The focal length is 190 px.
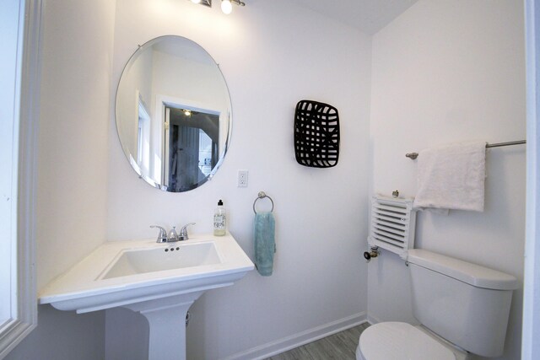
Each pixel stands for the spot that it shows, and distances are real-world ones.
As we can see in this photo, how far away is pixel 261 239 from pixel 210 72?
1.08 metres

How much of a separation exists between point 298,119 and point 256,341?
5.08 ft

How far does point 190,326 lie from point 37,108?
1.23 meters

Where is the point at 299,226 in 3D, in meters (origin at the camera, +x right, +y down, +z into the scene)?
(0.22, 0.34, 1.43)

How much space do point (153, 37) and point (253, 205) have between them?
113 centimetres

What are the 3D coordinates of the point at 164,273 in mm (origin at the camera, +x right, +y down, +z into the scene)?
(-388, 346, 713)

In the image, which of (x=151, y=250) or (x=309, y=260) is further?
(x=309, y=260)

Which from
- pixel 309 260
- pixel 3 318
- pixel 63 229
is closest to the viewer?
pixel 3 318

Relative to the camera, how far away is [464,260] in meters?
1.10

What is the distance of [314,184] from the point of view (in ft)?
4.87

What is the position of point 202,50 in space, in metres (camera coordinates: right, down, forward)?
(-0.40, -0.78, 1.16)

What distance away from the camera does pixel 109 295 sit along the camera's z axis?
62 centimetres

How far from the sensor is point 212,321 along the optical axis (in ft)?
3.87

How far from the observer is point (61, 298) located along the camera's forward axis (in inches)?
22.5

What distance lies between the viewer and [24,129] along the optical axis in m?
0.49

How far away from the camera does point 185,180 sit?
1144 mm

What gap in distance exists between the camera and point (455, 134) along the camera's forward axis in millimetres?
1169

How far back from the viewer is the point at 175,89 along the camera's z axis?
114 cm

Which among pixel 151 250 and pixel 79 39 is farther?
pixel 151 250

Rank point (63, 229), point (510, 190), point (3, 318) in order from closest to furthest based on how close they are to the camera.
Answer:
point (3, 318)
point (63, 229)
point (510, 190)

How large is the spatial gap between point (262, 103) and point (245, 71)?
0.75 feet

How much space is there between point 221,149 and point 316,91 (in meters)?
0.87
